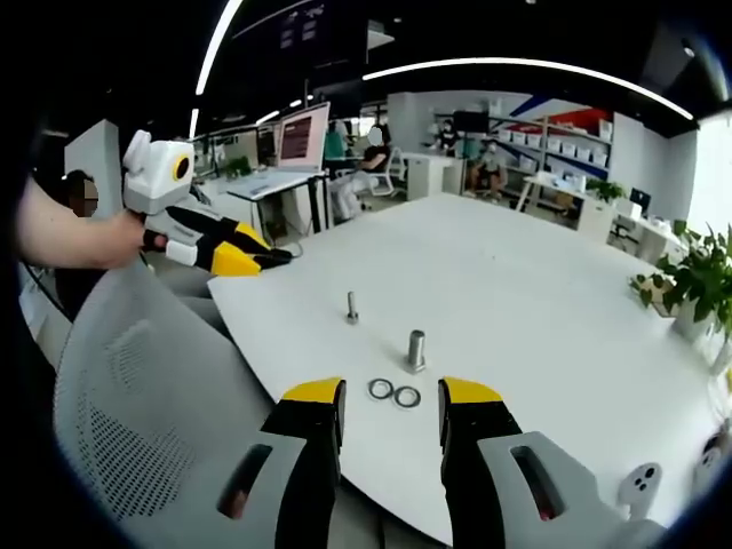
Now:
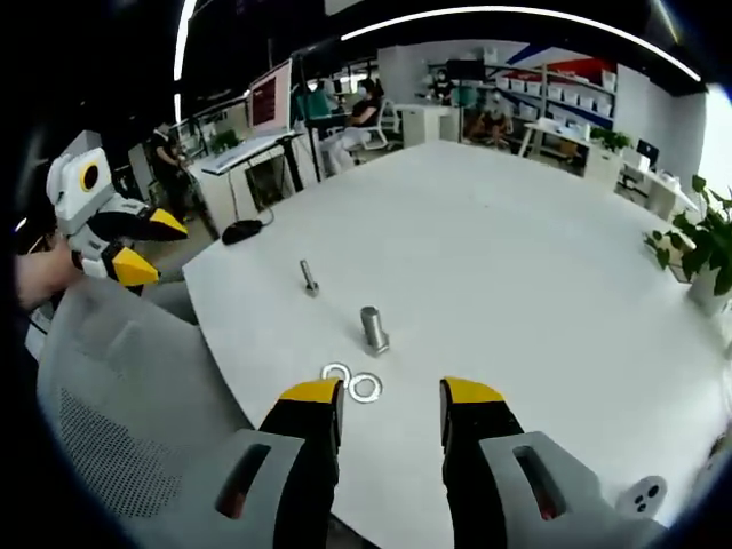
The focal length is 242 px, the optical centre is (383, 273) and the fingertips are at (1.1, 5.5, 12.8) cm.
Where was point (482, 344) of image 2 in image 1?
[496, 367]
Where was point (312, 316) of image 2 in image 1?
[353, 340]
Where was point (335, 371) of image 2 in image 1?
[379, 385]
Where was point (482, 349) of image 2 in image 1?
[497, 370]
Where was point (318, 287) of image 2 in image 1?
[358, 316]
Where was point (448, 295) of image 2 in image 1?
[468, 328]
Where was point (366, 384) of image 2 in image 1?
[406, 395]
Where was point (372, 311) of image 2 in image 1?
[419, 334]
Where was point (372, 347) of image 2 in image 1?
[411, 365]
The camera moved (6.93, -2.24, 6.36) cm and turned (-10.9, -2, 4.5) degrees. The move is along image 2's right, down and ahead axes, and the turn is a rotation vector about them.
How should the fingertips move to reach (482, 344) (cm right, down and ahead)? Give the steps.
In image 1: (496, 367)
Lens distortion: too large to triangulate
Estimated depth ≈ 26.0 cm
Right of the camera ≈ 11.6 cm
Down from the camera ≈ 8.4 cm
Offset = (right, down, depth) - fingertips = (11.6, 8.4, 26.0) - (1.1, 5.5, 12.8) = (10.5, 2.9, 13.2) cm
Between the fingers? no
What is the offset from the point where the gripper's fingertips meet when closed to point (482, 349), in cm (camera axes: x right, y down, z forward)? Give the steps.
In image 1: (497, 370)
Lens distortion: too large to triangulate
Estimated depth ≈ 25.6 cm
Right of the camera ≈ 11.4 cm
Down from the camera ≈ 8.9 cm
Offset = (right, down, depth) - fingertips = (11.4, 8.9, 25.6) - (1.1, 5.5, 12.8) = (10.3, 3.4, 12.8) cm
Between the fingers? no
